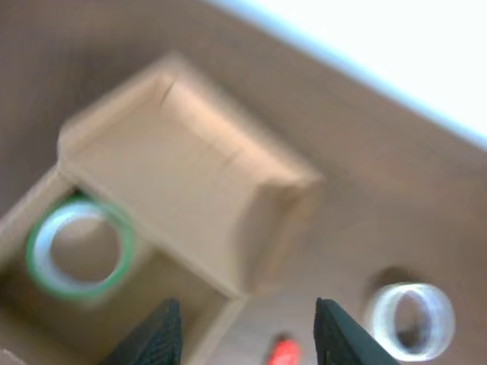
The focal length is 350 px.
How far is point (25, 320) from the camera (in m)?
0.353
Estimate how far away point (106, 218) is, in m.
0.393
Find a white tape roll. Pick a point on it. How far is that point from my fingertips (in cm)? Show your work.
Where the fingertips would meet: at (248, 315), depth ≈ 9.5 cm
White tape roll: at (436, 334), depth ≈ 46.8 cm
Ahead = object depth − fingertip depth = 46.8 − 9.5 = 37.3 cm
Right of the fingertips ≈ 25.2 cm
Down from the fingertips ≈ 16.4 cm
Straight-line distance = √(ahead² + right² + down²) = √(37.3² + 25.2² + 16.4²) = 47.9 cm
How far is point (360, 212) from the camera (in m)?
0.476
